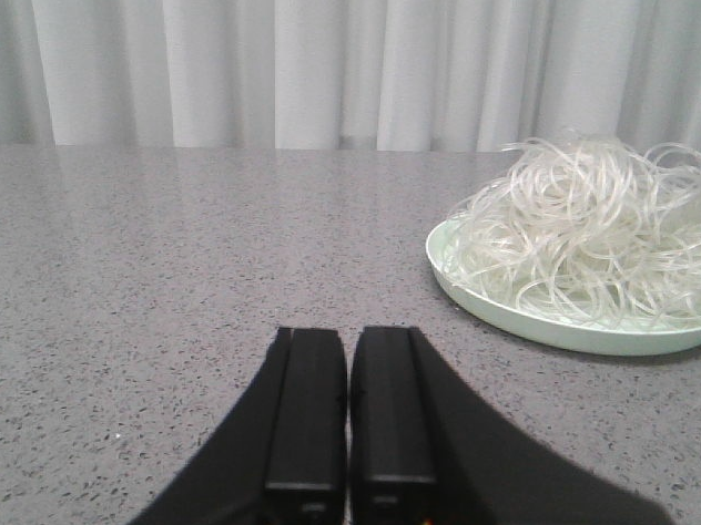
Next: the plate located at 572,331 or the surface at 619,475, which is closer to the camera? I'd say the surface at 619,475.
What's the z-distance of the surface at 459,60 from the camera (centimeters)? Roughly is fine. 68 centimetres or so.
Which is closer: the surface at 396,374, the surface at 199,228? The surface at 396,374 is closer.
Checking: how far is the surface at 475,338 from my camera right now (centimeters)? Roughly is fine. Somewhere near 30 centimetres.
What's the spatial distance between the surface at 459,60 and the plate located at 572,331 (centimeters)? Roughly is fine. Around 50 centimetres, point to point.
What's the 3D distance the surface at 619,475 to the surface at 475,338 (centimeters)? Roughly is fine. It's about 10 centimetres.
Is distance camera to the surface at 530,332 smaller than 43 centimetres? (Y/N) Y
